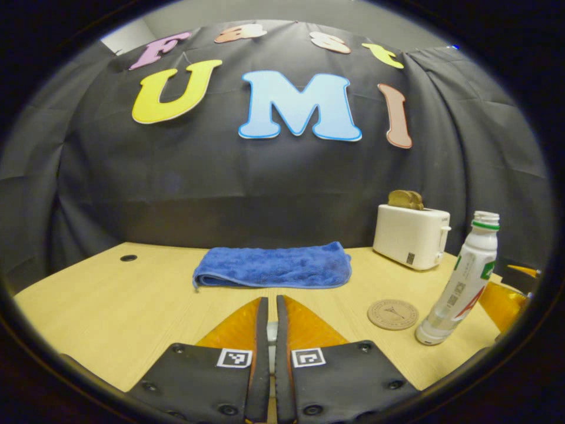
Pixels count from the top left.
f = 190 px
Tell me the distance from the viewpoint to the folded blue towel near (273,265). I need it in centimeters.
Its depth is about 43.0 centimeters.
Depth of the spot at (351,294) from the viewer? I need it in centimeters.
Approximately 34.2 centimeters.
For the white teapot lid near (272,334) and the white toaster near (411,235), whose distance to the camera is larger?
Farther: the white toaster
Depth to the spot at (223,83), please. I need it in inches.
About 20.3 inches.
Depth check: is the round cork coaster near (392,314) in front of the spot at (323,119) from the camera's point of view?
yep
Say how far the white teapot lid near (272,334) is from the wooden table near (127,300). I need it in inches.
~14.0 inches
